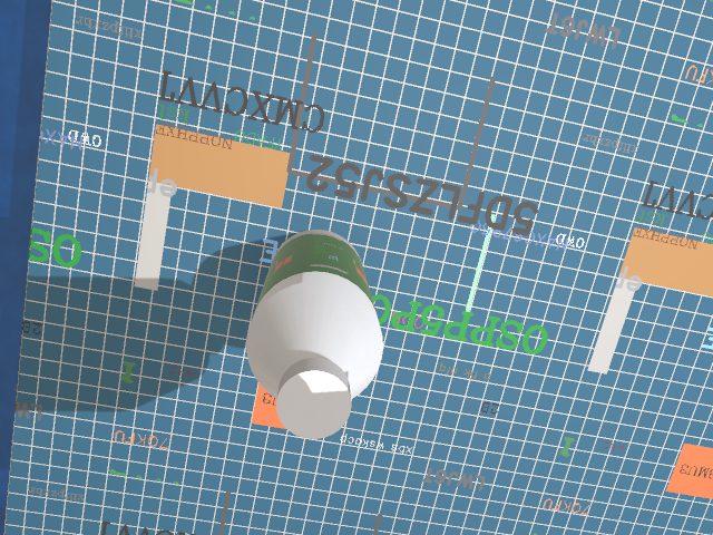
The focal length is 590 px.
Q: Please tell me the depth of the bottle near 314,333 as seen from the camera.
[A] 120 millimeters
[B] 55 millimeters
[C] 260 millimeters
[D] 563 millimeters
A: C
Q: which one is more distant the point at 621,497 or the point at 96,94
[A] the point at 96,94
[B] the point at 621,497
A: B
Q: What's the distance from my viewpoint to the point at 217,460?
[A] 903 millimeters
[B] 120 millimeters
[C] 461 millimeters
[D] 235 millimeters
A: C
